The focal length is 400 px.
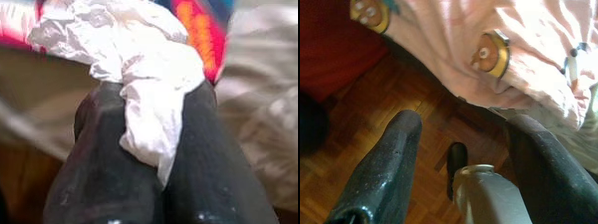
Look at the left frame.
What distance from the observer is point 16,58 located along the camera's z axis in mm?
244

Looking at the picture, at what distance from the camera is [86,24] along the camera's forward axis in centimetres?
9.4

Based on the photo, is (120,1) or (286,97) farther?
(286,97)

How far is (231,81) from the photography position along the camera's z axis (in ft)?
0.781

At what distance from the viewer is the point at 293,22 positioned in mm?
235

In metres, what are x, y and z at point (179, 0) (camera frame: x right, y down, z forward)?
(0.017, -0.062, 0.222)

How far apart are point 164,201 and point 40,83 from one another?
0.208 metres

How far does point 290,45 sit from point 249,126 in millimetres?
55

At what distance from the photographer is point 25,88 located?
0.253 m

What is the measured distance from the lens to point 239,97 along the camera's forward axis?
9.58 inches

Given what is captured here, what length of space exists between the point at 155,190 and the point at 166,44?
40mm

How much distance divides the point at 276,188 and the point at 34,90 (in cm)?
18.0

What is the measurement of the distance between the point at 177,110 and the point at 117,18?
0.121ft

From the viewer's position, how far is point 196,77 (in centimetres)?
8.1

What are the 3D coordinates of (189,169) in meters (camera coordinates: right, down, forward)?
(0.006, 0.008, 0.058)

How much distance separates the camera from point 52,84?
0.252 m

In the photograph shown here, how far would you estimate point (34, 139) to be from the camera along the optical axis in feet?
0.893

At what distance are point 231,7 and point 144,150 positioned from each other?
7.22 inches

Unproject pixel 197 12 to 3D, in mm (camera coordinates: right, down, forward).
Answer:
(27, -55, 223)
